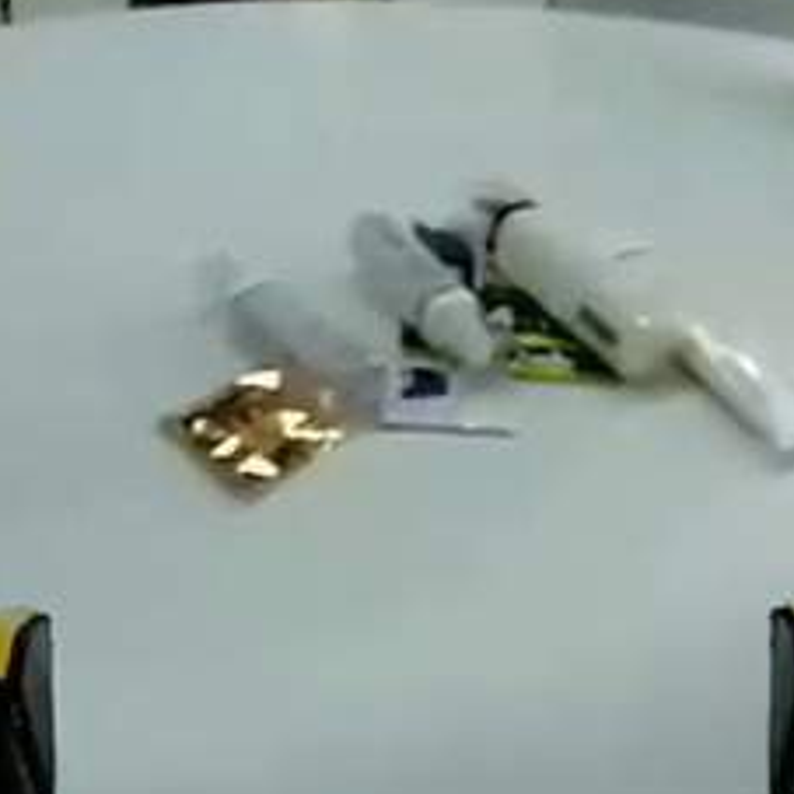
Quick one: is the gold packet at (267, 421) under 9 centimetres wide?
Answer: yes
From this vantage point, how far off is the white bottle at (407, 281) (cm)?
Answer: 38.4
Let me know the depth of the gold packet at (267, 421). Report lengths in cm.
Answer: 32.5
